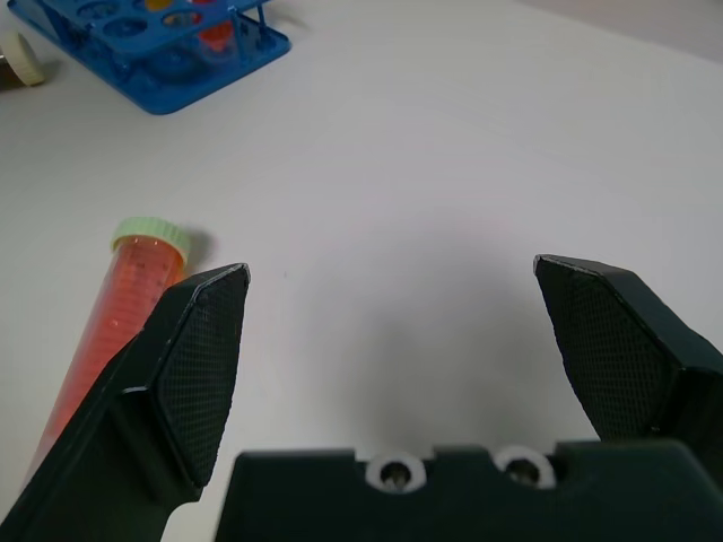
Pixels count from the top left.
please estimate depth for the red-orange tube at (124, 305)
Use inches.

About 7.4 inches.

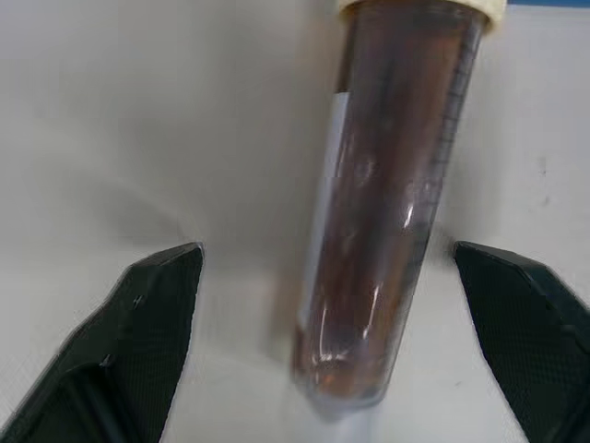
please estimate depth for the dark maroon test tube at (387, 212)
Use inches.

About 3.3 inches.

